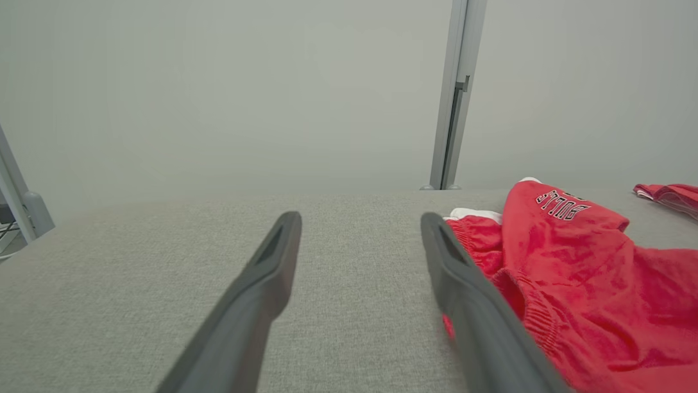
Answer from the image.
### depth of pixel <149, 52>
Around 65.1 cm.

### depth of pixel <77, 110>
Around 70.2 cm.

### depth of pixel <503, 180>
Around 79.1 cm.

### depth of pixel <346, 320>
Around 24.9 cm.

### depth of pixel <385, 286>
Around 27.9 cm.

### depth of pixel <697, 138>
Around 73.8 cm.

